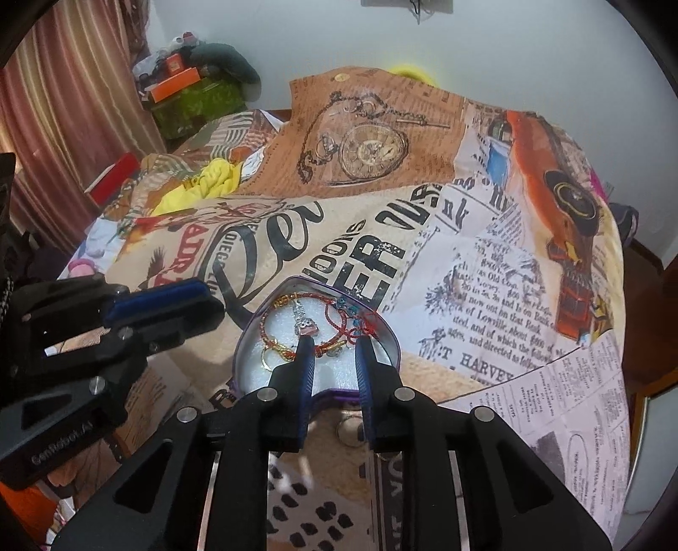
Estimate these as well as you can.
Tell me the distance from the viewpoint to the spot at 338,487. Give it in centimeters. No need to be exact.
About 12 centimeters from the camera.
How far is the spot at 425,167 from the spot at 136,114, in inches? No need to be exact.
I'd say 69 inches.
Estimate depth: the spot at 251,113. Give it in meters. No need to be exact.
Estimated at 0.79 meters.
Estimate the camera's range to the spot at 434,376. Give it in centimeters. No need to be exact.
It's roughly 16 centimeters from the lens.
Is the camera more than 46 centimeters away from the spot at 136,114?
Yes.
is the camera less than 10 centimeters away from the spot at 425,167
No.
